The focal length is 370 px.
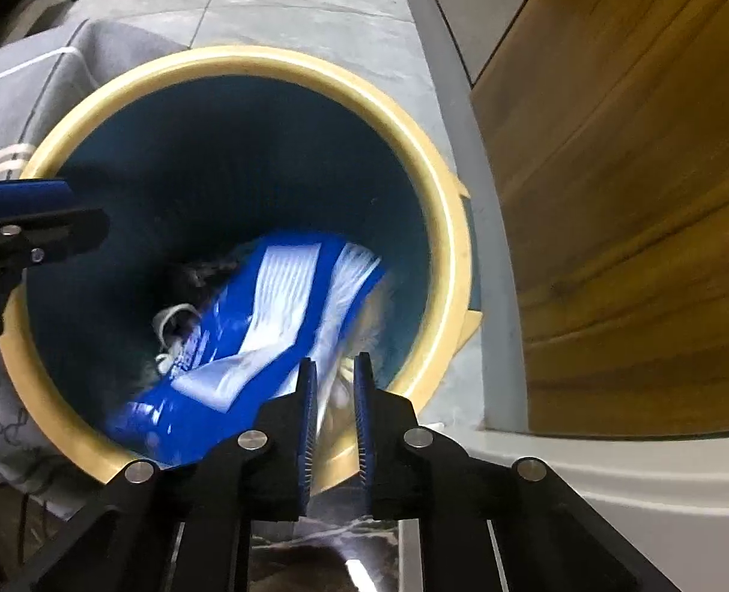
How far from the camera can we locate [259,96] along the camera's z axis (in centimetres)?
21.1

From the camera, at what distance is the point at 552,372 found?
1.031ft

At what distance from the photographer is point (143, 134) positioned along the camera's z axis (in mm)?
200

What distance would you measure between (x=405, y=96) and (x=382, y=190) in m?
0.430

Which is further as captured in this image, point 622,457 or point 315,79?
point 315,79

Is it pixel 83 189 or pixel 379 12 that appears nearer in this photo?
pixel 83 189

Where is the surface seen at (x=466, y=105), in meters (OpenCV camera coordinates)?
(0.152, -0.271, 0.468)

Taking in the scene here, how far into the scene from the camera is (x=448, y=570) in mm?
47

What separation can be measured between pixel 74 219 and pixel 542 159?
0.375m

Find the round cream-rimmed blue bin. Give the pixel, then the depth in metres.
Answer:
(111,90), 0.160 metres

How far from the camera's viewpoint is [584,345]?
27.5cm

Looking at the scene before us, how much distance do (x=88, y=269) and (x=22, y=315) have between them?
86mm

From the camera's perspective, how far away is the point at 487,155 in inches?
16.58

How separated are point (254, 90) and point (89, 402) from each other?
21.5 cm

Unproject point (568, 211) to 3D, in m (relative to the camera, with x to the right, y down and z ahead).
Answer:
(0.186, -0.074, 0.292)

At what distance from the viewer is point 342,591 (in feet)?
1.056

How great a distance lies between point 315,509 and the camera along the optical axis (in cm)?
36.8

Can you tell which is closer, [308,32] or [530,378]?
[530,378]

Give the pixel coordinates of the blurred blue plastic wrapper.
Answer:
[271,325]
